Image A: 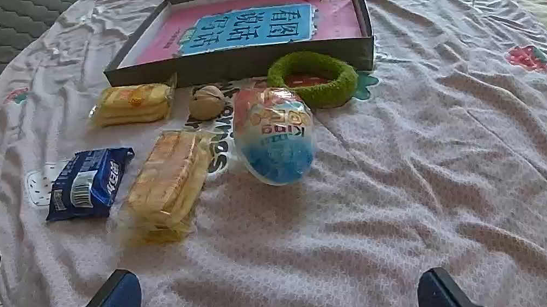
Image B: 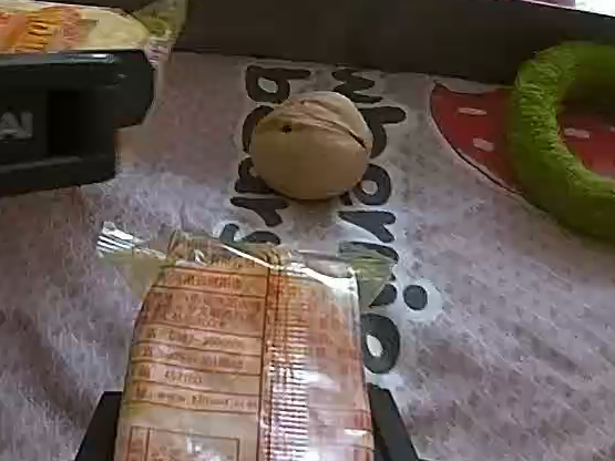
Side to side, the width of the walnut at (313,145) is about 35 mm.
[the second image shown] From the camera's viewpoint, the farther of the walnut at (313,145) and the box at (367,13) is the box.
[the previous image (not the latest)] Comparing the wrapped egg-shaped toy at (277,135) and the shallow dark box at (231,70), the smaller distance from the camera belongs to the wrapped egg-shaped toy.
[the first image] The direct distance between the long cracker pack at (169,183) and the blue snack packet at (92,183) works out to 84 mm.
